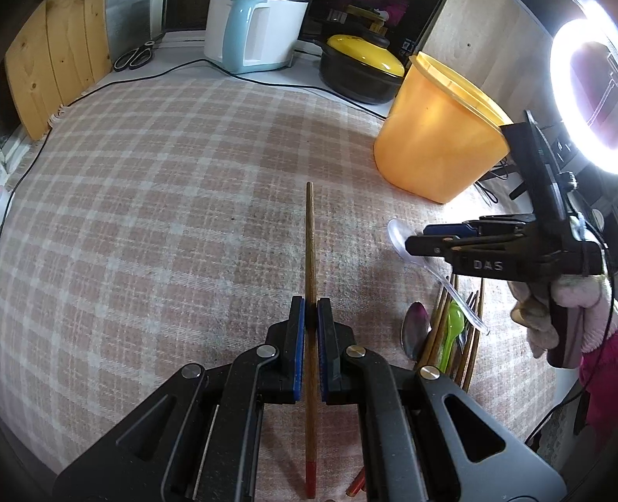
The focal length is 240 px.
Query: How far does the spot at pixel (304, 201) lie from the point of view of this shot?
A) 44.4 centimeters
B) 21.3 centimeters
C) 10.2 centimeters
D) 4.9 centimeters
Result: B
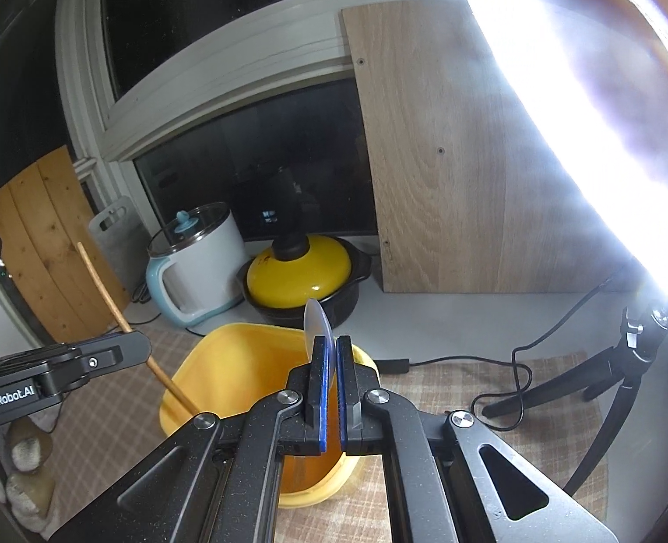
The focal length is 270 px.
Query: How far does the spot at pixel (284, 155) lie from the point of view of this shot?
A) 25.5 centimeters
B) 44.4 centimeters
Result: B
